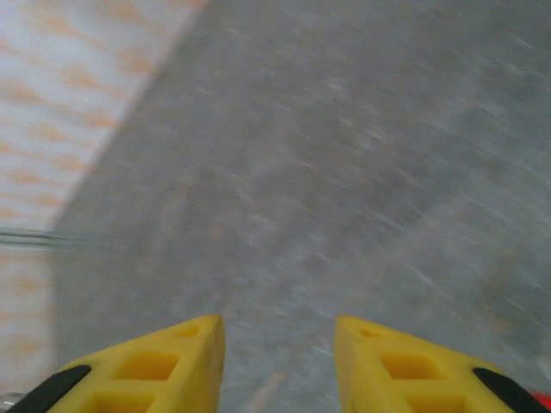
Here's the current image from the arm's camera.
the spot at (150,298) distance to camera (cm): 47
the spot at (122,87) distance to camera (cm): 59
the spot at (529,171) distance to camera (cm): 21
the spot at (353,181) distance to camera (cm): 29
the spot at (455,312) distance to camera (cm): 22
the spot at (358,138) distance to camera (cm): 29
